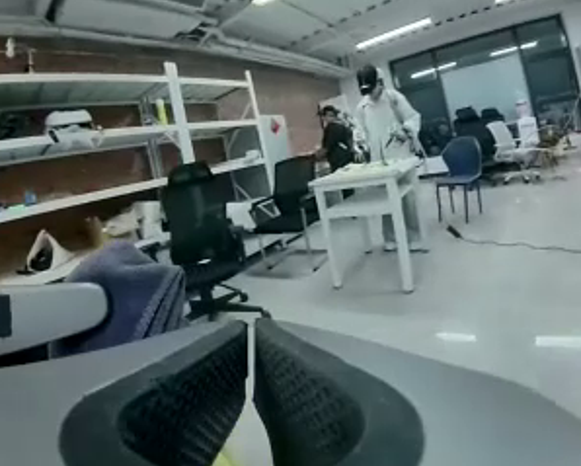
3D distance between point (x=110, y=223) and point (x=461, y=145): 3.5 m
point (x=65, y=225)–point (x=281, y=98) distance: 3.8 m
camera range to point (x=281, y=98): 4.6 m
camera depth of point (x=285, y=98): 4.7 m
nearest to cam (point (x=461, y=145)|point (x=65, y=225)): point (x=65, y=225)
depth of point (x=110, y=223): 1.9 m
